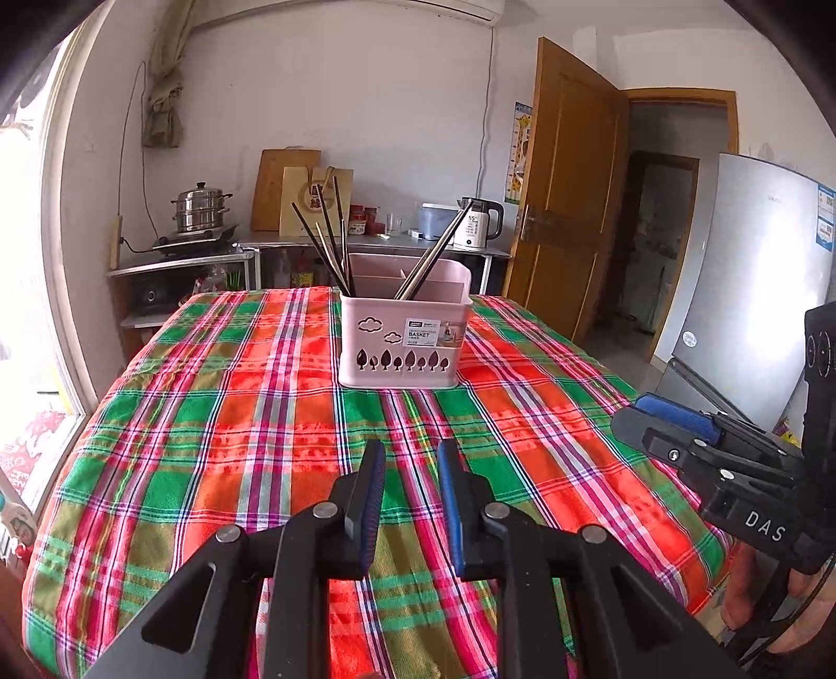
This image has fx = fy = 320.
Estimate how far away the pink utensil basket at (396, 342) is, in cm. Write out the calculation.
Real span ~ 14.0 cm
Opposite edges: (341, 320), (466, 325)
Span in pixels = sqrt((466 - 341)**2 + (325 - 320)**2) = 125 px
Depth = focal length * real span / span in pixels = 320 * 14.0 / 125 = 35.8 cm
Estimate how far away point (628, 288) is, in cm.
300.7
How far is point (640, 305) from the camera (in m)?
3.190
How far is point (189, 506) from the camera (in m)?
0.193
